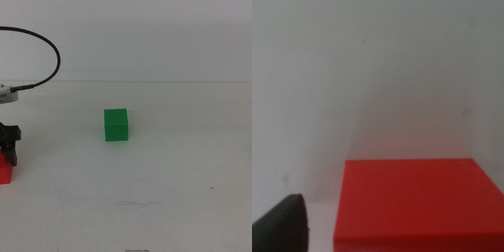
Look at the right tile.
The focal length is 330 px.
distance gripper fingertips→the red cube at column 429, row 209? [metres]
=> 0.023 meters
